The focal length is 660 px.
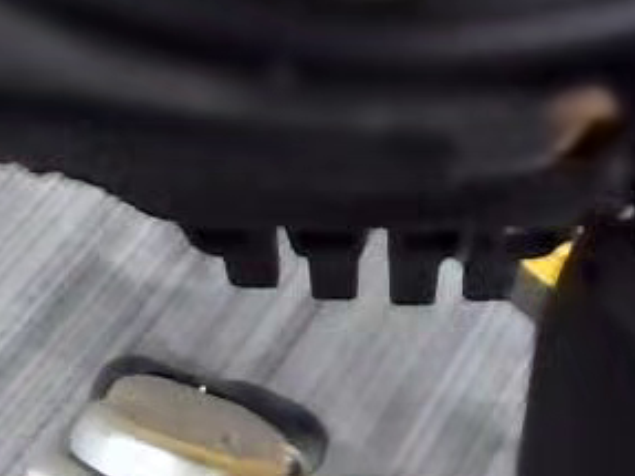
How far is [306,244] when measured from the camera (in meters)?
0.122

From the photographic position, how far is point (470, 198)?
2.56 inches

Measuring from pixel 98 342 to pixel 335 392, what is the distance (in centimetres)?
21.0

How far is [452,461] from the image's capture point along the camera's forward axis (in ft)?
1.981

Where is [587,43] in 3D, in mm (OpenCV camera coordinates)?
(20, -14, 49)

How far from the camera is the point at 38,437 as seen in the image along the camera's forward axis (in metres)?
0.555

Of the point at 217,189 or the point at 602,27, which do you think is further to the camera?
the point at 217,189

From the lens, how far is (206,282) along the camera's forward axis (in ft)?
1.973

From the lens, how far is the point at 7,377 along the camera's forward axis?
22.10 inches

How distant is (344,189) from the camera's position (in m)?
0.065

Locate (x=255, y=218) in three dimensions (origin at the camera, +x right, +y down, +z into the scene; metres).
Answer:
(-0.007, -0.002, 0.080)

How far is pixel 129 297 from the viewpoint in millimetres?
589

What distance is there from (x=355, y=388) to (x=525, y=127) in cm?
56.8

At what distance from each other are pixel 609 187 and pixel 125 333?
56.4 centimetres

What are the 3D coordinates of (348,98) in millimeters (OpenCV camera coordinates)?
(3, -11, 54)

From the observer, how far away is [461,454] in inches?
23.88

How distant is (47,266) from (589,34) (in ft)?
1.938

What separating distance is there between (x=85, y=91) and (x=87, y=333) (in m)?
0.558
